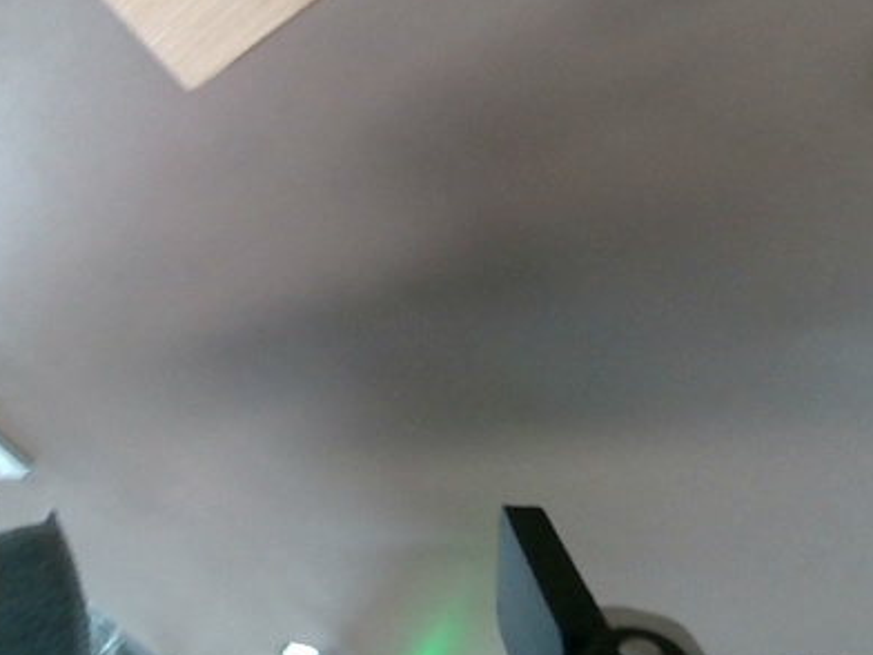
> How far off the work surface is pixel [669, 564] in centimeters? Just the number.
0.0
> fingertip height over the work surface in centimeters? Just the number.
18.6
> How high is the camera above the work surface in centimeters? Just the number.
23.9
